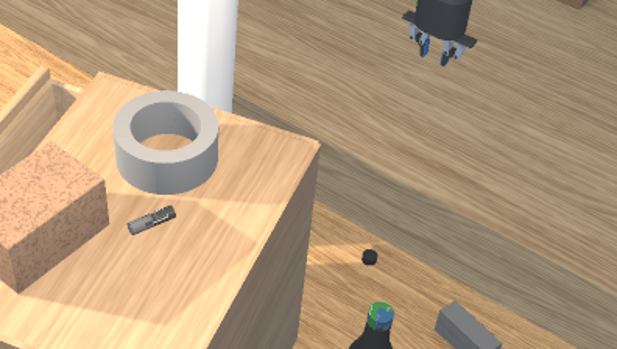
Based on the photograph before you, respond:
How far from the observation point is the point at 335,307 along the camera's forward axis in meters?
1.444

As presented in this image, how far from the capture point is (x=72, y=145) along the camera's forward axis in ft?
3.611

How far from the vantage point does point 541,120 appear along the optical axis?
2858 millimetres

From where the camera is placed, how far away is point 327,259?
1507 mm

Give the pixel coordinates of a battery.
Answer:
(151,220)

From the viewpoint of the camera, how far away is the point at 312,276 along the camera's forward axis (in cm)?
148.1

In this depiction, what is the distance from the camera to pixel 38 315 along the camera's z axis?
3.076 feet

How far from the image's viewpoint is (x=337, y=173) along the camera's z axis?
2.653m

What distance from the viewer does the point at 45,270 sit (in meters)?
0.970
